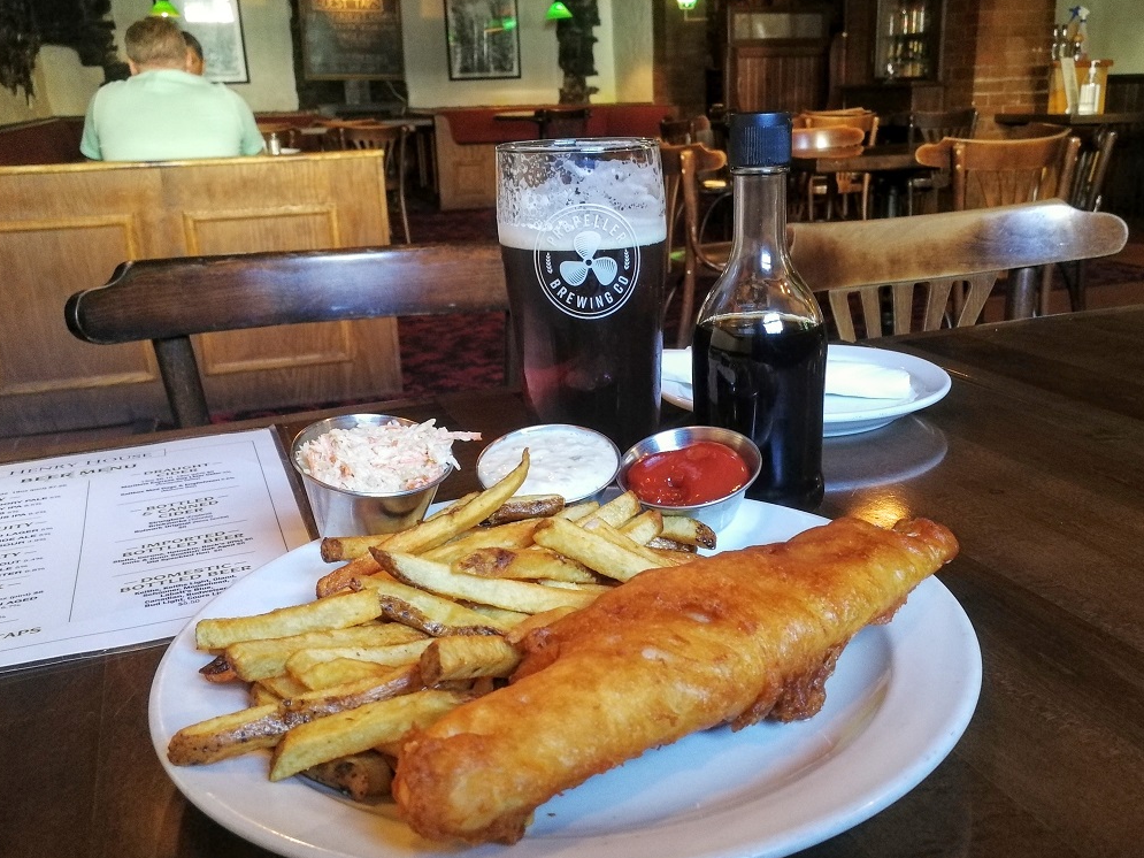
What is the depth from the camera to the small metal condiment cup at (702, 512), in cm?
46.7
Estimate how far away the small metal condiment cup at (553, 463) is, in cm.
48.4
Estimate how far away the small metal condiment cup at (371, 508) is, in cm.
45.6
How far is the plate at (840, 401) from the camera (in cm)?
71.8
